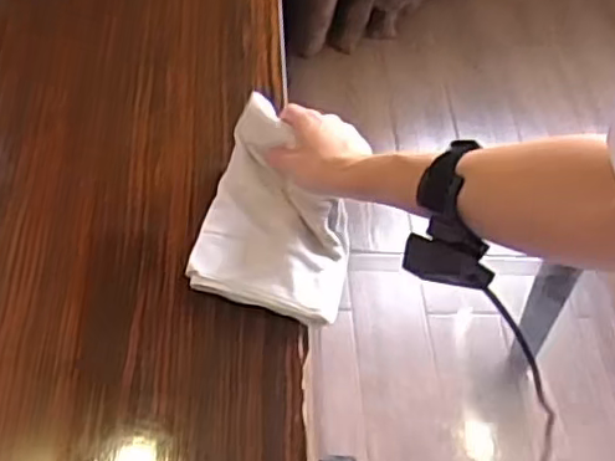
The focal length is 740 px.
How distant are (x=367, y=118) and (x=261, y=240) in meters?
1.370

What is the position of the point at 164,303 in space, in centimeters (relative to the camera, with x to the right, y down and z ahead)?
(-13.6, 6.9, 68.7)

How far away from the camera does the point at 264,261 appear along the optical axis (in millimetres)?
700

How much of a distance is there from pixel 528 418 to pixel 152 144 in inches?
38.77

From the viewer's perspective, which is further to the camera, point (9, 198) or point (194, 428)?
point (9, 198)

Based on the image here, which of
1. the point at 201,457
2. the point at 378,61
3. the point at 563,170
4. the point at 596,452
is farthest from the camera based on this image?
the point at 378,61

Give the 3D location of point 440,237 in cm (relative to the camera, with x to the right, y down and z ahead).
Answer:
(9.7, 0.5, 58.1)

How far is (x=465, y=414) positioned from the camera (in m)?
1.518

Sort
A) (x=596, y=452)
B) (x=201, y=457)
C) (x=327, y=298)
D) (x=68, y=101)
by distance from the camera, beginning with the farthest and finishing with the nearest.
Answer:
(x=596, y=452)
(x=68, y=101)
(x=327, y=298)
(x=201, y=457)

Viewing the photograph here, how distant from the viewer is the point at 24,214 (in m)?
0.712

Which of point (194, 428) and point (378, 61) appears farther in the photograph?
point (378, 61)

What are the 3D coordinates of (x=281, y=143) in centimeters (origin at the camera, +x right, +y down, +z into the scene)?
(-2.7, -8.3, 70.5)

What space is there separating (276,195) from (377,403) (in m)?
0.882

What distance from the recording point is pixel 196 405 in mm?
632

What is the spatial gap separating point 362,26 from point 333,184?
4.559ft

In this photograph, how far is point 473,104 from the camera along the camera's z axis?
6.860 feet

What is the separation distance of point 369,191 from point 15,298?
0.347 metres

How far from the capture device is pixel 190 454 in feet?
2.022

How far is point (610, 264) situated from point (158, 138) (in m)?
0.483

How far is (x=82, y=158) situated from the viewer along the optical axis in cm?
77.3

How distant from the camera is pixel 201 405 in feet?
2.075

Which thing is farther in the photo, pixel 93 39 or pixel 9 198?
pixel 93 39

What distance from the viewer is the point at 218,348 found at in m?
0.662
